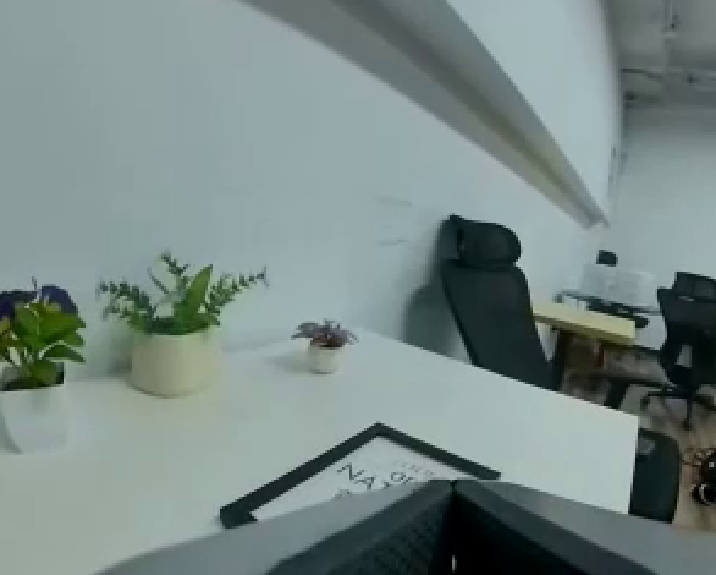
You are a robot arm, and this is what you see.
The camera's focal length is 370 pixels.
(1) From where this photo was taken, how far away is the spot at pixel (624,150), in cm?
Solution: 354.0
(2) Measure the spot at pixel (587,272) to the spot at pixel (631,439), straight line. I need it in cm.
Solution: 249.2
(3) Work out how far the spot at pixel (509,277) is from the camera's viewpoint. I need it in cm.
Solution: 120.3
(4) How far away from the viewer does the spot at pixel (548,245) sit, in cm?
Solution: 218.7
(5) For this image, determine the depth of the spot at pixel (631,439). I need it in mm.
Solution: 396
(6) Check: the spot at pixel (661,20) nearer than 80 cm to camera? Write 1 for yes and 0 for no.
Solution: 0
